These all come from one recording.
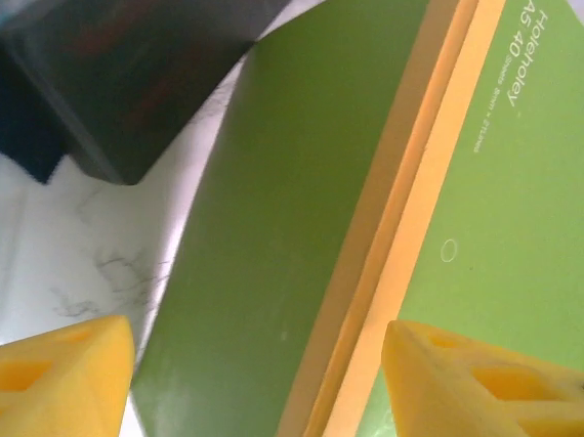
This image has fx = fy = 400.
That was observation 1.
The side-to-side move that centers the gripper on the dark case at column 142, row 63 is 0.05 m left.
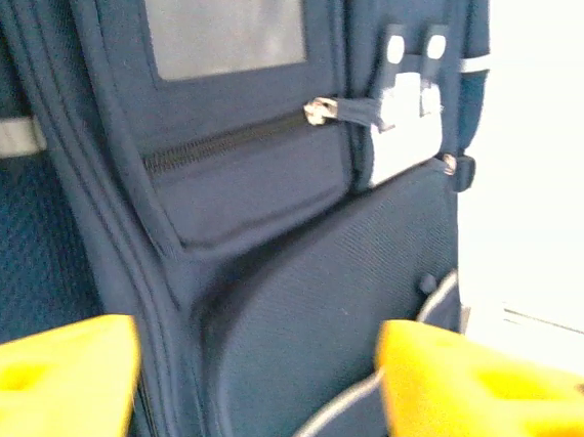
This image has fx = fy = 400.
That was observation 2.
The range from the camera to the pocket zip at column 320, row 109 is 0.19 m.
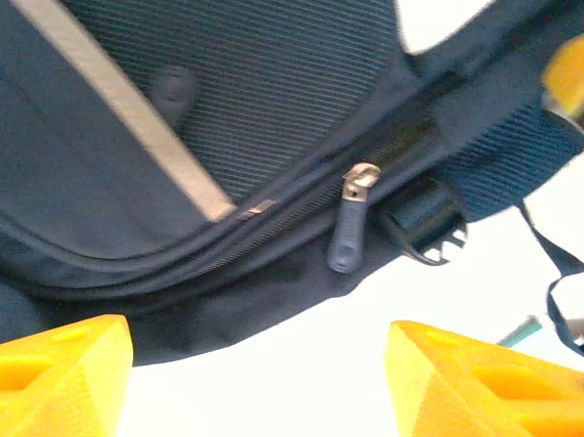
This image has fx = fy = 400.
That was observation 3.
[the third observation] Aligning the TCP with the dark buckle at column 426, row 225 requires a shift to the right.
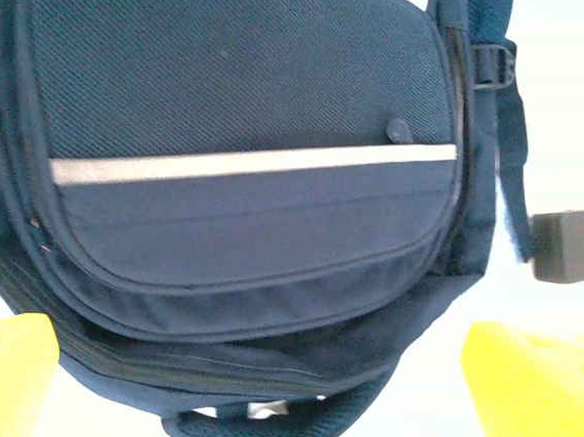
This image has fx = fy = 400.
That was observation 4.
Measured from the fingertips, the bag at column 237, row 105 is 0.13 m away.
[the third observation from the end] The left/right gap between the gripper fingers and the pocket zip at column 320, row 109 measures 0.03 m right.
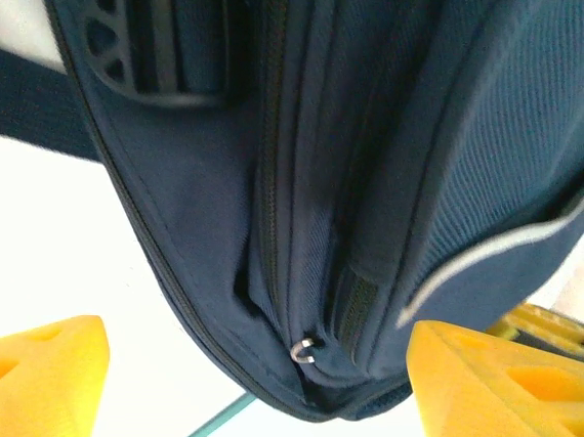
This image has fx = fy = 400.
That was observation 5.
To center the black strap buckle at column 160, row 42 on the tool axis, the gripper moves 0.02 m left and 0.06 m up.
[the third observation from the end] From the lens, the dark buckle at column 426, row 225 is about 0.17 m away.
